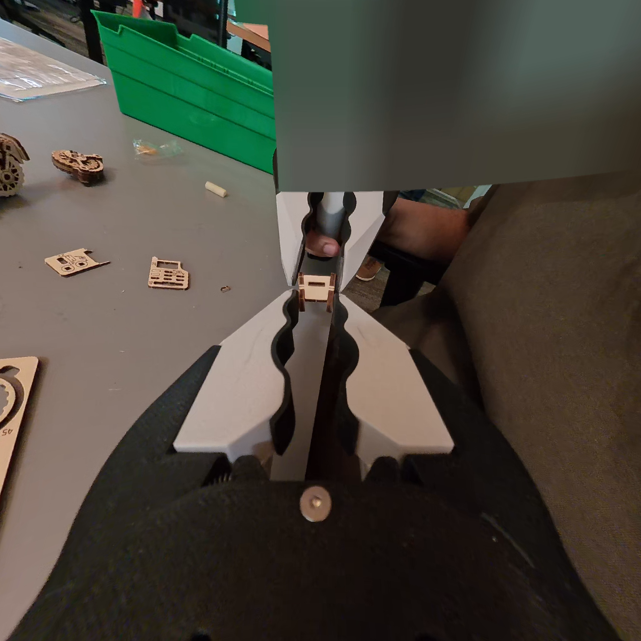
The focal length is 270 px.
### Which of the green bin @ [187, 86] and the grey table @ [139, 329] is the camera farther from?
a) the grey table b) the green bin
b) the green bin

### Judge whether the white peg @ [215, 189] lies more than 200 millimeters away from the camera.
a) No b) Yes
b) Yes

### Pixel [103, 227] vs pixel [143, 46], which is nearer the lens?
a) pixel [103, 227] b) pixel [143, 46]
a) pixel [103, 227]

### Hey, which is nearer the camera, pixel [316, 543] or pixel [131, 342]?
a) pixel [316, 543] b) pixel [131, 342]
a) pixel [316, 543]

